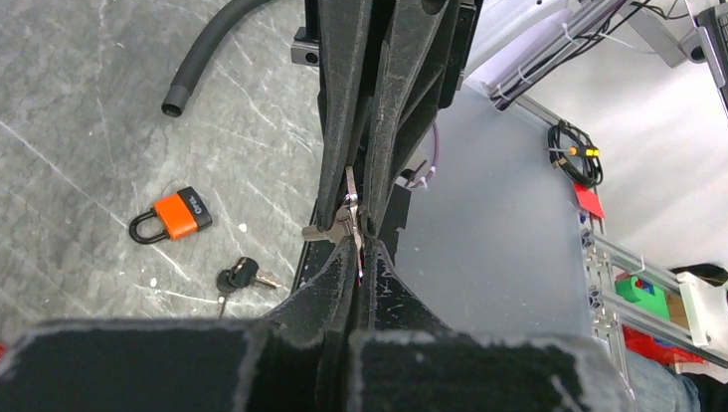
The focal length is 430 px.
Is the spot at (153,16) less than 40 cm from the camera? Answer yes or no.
No

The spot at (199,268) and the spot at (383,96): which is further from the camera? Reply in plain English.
The spot at (199,268) is further.

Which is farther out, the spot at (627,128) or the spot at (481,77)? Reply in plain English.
Farther: the spot at (627,128)

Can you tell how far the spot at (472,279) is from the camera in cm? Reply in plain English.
Its depth is about 61.9 cm.

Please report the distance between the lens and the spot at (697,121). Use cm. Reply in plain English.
Around 111.9 cm.

